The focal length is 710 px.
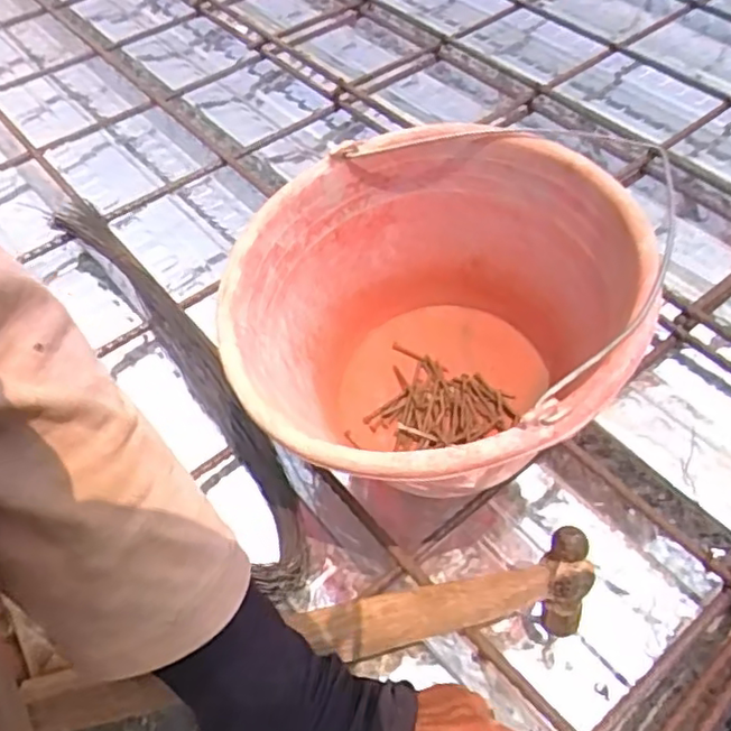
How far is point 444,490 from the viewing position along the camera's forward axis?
46.7 cm

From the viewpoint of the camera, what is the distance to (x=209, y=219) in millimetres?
829

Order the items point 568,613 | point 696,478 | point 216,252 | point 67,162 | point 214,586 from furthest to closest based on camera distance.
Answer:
1. point 67,162
2. point 216,252
3. point 696,478
4. point 568,613
5. point 214,586

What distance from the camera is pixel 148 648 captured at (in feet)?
0.974

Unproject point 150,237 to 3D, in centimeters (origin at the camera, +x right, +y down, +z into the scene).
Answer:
(-23.7, -14.2, 78.5)

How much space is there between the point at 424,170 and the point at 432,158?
1.3 centimetres

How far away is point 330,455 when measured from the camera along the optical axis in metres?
0.359

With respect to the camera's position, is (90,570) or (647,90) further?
(647,90)

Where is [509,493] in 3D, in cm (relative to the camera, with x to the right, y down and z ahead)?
(11.3, 10.1, 55.8)

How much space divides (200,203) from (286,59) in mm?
216

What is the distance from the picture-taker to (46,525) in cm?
27.3

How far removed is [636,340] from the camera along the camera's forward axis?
365 millimetres

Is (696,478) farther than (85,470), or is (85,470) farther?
(696,478)

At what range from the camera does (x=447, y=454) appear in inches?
13.74

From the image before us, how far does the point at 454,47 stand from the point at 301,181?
0.523 m

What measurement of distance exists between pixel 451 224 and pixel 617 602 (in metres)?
0.306

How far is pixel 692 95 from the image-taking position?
822 mm

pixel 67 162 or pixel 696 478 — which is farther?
pixel 67 162

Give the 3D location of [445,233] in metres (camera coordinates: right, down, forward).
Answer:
(0.060, -0.098, 0.528)

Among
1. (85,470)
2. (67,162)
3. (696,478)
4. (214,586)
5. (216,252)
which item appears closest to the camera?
(85,470)

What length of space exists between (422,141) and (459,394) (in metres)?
0.182

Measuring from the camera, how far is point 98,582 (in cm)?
28.3

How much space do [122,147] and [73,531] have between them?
0.767 m
